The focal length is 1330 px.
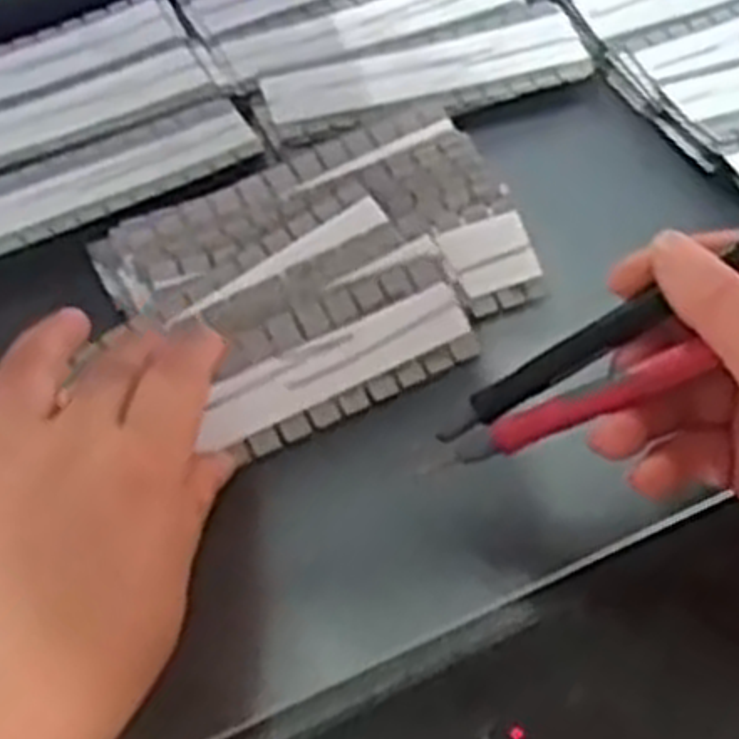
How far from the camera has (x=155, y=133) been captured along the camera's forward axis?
1.727 feet

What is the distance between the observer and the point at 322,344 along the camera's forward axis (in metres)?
0.436

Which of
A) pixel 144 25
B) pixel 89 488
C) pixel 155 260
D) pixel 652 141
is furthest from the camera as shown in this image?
pixel 144 25

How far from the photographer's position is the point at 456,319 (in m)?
0.451

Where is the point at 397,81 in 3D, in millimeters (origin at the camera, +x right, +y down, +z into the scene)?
(12, -117, 540)

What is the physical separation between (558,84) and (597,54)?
0.96 inches

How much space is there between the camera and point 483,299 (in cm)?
45.9

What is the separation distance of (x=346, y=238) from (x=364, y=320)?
0.036 meters

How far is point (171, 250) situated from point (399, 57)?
0.147m

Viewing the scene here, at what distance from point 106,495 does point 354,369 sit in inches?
4.50

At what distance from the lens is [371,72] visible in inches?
21.30

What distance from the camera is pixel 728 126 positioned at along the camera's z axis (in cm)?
50.3

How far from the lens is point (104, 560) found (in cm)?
33.9

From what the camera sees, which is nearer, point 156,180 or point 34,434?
point 34,434

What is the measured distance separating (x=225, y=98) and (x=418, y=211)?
0.115 m

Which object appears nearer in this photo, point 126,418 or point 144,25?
point 126,418

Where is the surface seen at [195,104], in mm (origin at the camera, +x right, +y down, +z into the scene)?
(-70, -107, 538)

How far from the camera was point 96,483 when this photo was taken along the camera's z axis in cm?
34.8

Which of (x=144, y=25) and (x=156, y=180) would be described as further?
(x=144, y=25)

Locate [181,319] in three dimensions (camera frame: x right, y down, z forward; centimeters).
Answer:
(-6.2, -1.7, 44.7)

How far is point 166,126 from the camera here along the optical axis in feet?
1.734

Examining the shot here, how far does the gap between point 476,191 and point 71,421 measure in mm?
182

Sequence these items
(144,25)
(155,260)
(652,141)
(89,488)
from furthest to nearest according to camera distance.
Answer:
(144,25) → (652,141) → (155,260) → (89,488)
